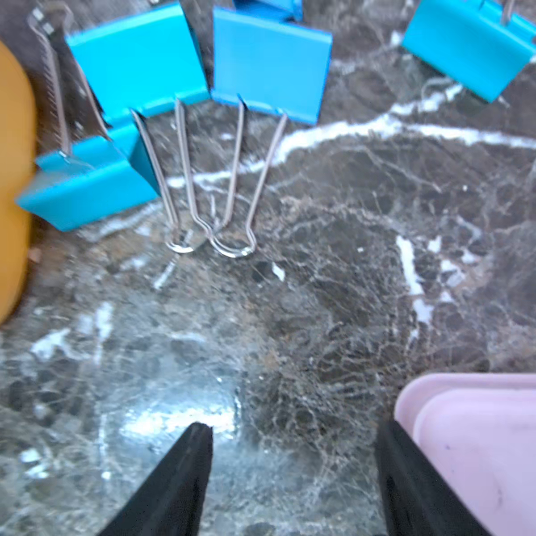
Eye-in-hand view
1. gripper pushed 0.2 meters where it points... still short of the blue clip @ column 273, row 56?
no
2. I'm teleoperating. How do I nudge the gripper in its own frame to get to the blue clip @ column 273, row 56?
left 0.008 meters / up 0.106 meters / forward 0.092 meters
